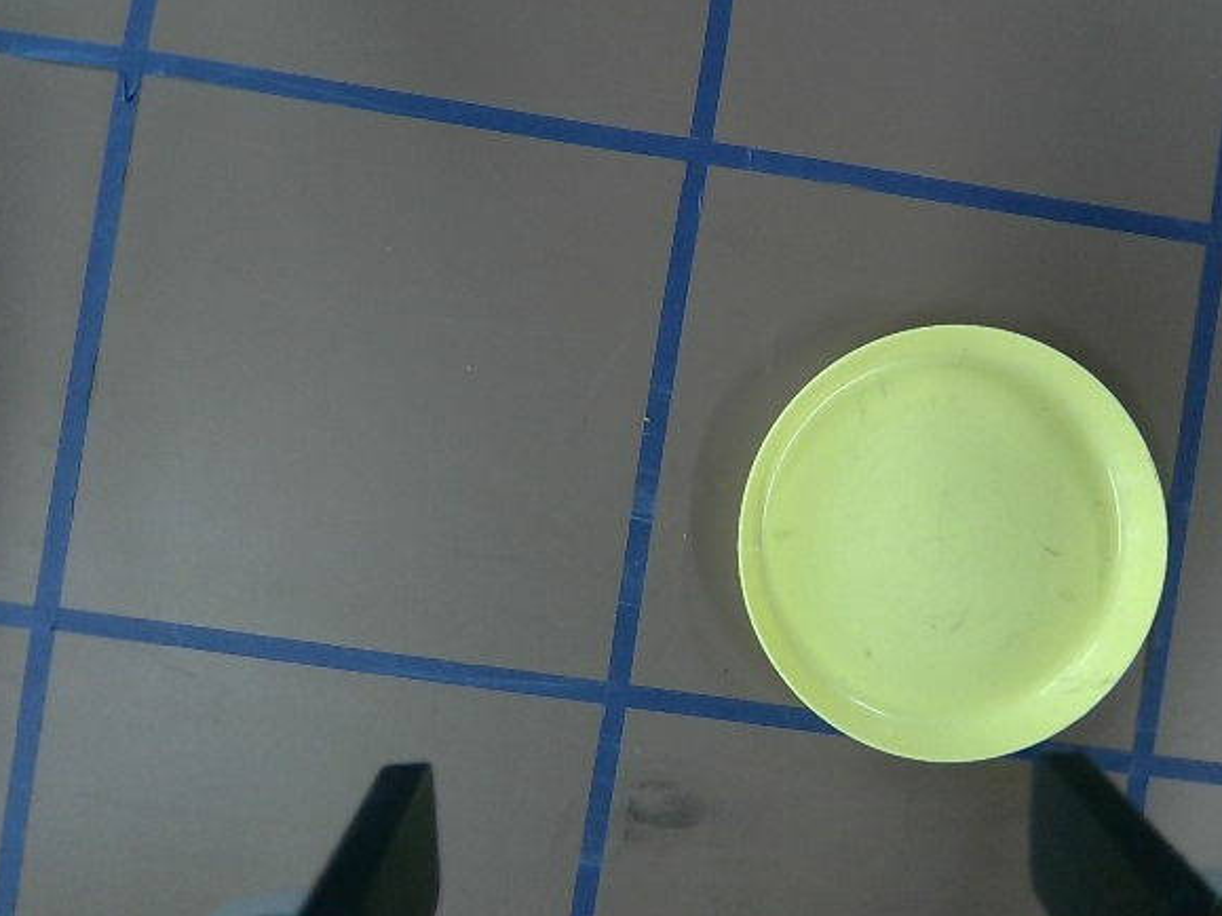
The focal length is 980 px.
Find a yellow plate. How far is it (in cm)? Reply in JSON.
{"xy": [955, 530], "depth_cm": 42.6}
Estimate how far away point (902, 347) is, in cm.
41.5
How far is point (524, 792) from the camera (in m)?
0.421
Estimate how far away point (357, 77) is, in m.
0.412
